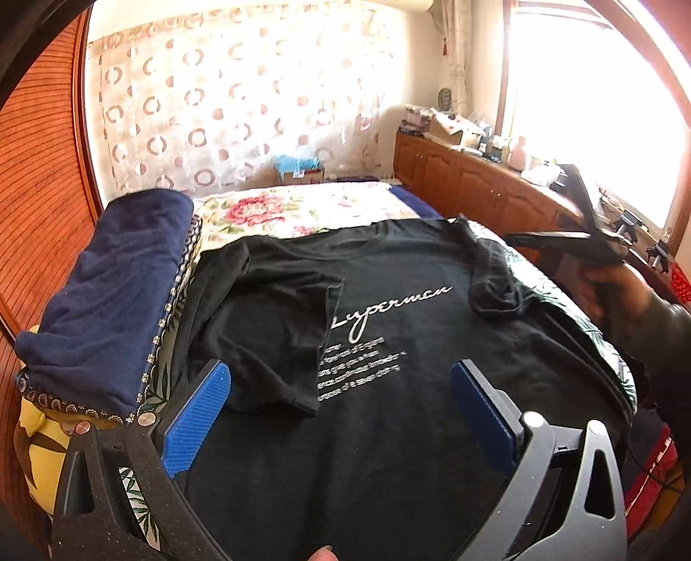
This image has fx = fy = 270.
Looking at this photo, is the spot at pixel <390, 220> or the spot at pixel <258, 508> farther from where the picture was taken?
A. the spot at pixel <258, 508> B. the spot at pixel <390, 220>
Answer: B
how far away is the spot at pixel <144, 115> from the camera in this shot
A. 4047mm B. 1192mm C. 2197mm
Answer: B
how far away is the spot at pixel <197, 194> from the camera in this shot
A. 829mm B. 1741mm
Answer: B
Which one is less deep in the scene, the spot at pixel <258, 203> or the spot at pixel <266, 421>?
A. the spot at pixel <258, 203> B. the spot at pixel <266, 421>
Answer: B
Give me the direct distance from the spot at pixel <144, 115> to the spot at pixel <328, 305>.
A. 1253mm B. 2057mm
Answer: B
